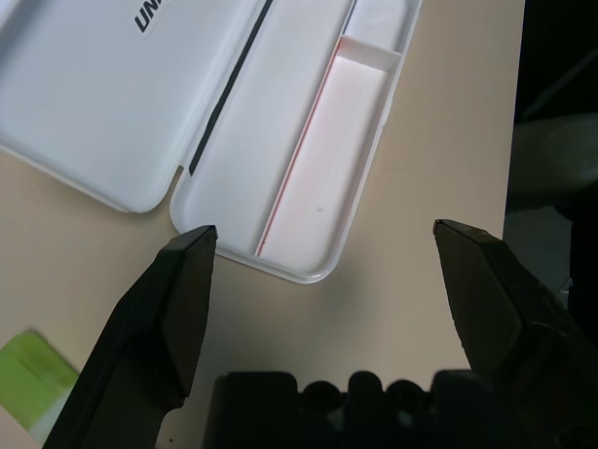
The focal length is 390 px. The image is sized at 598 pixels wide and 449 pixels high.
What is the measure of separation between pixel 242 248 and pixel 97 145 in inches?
3.12

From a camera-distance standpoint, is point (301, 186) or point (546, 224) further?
point (546, 224)

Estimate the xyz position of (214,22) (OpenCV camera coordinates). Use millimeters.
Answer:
(-44, -105, 198)

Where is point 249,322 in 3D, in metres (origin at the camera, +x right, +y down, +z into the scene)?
(-0.024, 0.048, 0.186)

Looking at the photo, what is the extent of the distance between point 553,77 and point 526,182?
0.549 m

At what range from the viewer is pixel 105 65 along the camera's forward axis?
153mm

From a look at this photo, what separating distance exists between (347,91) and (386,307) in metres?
0.124

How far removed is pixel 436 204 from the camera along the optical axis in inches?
8.30

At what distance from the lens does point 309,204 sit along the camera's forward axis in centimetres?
20.4

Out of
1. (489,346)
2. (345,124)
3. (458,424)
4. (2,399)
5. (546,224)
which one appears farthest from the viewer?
(546,224)

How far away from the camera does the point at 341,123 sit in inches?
8.55

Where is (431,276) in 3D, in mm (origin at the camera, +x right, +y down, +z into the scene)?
(69, 27, 200)

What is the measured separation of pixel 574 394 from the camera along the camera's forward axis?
6.7 cm

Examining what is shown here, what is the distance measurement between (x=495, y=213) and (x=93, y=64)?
207 mm

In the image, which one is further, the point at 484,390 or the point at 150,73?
the point at 150,73

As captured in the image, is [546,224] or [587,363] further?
[546,224]

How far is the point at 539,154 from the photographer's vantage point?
38.8 cm

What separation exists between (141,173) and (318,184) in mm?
89

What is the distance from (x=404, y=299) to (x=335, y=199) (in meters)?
0.063

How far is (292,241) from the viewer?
0.648ft

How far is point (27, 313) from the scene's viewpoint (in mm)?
177

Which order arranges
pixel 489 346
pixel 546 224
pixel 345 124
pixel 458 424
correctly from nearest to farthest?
pixel 458 424 < pixel 489 346 < pixel 345 124 < pixel 546 224

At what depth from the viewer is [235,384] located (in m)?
0.063
